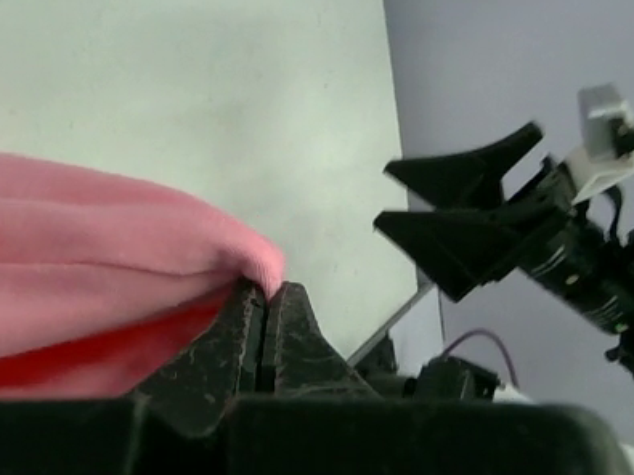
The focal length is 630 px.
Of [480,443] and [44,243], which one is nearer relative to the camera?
[480,443]

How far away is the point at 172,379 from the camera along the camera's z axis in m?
0.087

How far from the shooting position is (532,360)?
921 millimetres

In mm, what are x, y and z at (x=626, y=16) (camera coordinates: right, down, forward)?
(365, -260, 744)

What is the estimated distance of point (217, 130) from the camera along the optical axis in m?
0.499

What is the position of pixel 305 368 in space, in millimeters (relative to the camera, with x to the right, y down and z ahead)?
(-2, 19, 92)

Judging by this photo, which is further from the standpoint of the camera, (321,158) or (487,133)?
(487,133)

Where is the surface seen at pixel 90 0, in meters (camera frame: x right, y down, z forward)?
(-0.142, -0.149, 0.387)

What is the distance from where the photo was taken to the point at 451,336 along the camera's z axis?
974 mm

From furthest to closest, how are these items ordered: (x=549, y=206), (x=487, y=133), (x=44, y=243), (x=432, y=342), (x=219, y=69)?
(x=432, y=342)
(x=487, y=133)
(x=219, y=69)
(x=549, y=206)
(x=44, y=243)

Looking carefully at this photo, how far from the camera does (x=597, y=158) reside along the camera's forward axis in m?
0.415

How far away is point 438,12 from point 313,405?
2.874 ft

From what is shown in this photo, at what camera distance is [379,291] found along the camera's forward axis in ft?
2.545

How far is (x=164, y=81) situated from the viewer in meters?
0.446

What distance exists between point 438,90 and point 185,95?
0.492 meters

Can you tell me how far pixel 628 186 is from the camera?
785 millimetres

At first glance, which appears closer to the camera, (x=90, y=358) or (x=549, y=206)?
(x=90, y=358)

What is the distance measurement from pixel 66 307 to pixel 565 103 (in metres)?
0.761

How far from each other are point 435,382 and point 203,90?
368 millimetres

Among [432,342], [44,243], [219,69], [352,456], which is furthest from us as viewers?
[432,342]

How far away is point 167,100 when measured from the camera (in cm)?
44.9

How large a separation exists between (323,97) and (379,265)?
0.746 ft

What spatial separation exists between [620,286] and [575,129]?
1.358 feet
